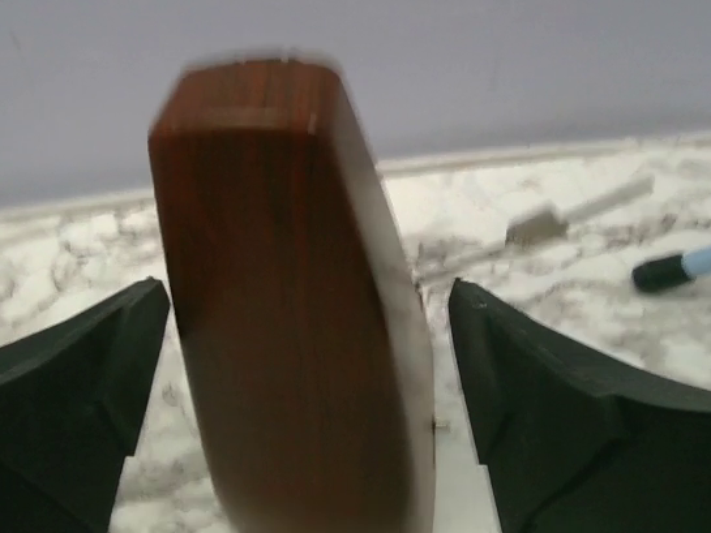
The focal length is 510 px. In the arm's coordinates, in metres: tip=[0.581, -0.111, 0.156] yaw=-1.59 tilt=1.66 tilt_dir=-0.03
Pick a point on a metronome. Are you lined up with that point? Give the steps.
Metronome: pixel (281, 302)
Spot straight below the gripper: (307, 295)
Gap right in the image ≈ -0.003 m
Gap up in the image ≈ -0.020 m
Image right, in the arm's axes = (cos(yaw), sin(yaw)) = (cos(-1.59), sin(-1.59)) = (-0.019, -1.000)
Image up, in the arm's axes = (-sin(yaw), cos(yaw)) = (1.000, -0.019)
Move = gap right * image right + gap up * image up = -0.003 * (-0.019, -1.000) + (-0.020) * (1.000, -0.019) = (-0.020, 0.003) m
Goal = tip + move = (0.581, -0.111) + (-0.020, 0.003) = (0.561, -0.108) m
Distance to move = sqrt((-0.020)^2 + 0.003^2) = 0.02022 m
Lined up (within 0.02 m)? 0.02022 >= 0.02, so no
